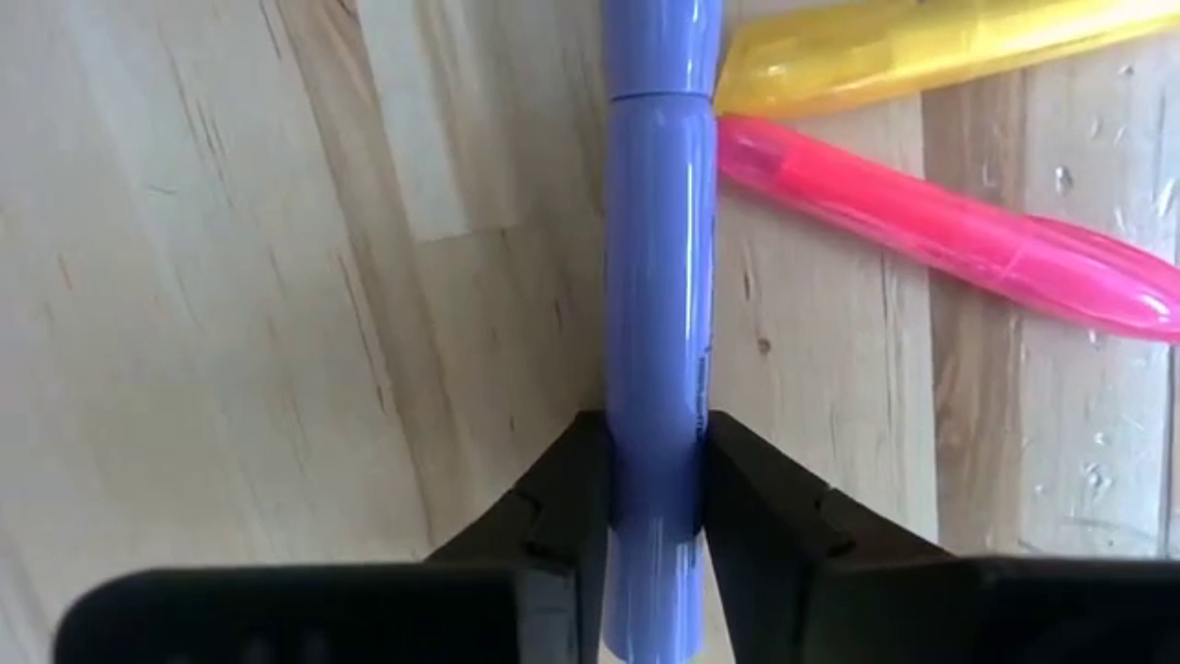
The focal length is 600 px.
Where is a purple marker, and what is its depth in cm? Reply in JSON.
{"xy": [660, 30], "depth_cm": 7.6}
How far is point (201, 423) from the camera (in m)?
0.099
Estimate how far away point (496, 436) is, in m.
0.103
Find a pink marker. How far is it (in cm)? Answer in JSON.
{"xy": [1042, 260], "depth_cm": 8.8}
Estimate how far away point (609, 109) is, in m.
0.081
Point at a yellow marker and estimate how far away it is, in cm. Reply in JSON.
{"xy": [830, 58], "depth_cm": 8.1}
